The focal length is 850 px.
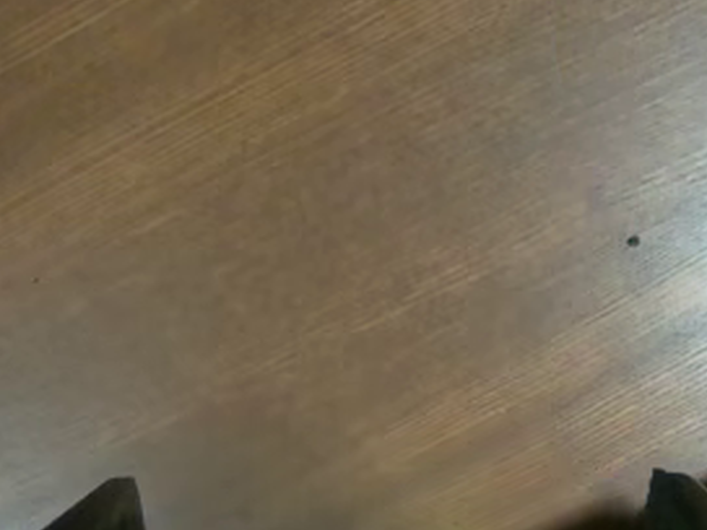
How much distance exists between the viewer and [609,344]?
343mm

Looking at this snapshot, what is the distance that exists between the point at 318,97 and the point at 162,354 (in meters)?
0.12

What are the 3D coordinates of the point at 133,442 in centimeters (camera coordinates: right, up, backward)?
(-9.2, -7.4, -36.1)

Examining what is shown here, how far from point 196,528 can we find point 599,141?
23.5cm

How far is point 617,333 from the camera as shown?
34.1 cm

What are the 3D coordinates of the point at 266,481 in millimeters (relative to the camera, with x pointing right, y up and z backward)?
(-37, -92, -366)

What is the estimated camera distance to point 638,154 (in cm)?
31.9

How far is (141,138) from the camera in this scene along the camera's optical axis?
0.32 meters

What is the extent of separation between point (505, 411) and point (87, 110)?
0.675ft

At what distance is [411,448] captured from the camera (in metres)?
0.36

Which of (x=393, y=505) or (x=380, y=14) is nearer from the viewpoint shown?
(x=380, y=14)

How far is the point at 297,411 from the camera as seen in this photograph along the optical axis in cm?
35.5

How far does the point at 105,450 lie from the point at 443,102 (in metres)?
0.20

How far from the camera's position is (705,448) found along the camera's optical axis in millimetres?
356

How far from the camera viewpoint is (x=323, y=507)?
1.210ft

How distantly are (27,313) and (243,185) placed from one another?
0.10m

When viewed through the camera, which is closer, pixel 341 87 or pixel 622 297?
pixel 341 87

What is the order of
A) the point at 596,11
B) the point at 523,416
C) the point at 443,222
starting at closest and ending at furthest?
the point at 596,11 → the point at 443,222 → the point at 523,416

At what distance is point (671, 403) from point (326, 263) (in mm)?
155

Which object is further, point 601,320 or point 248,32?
point 601,320

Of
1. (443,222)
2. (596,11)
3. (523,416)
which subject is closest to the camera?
(596,11)

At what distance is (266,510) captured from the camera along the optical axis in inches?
14.56

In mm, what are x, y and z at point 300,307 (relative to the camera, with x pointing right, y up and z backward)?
(-21, -17, -341)
